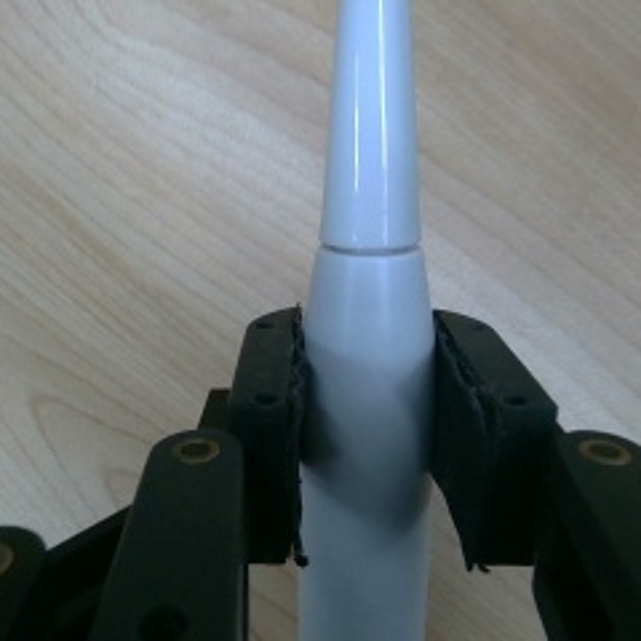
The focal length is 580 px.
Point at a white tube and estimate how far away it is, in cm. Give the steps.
Location: (367, 316)
Edges: (305, 319), (431, 322)
Apparent size = √((431 - 305)² + (322 - 319)²) = 126 px
True size ≈ 1.9 cm
Depth = focal length × true size / apparent size = 580 × 1.9 / 126 = 8.7 cm
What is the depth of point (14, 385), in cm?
15.9
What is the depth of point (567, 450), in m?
0.07
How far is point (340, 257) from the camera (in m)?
0.08
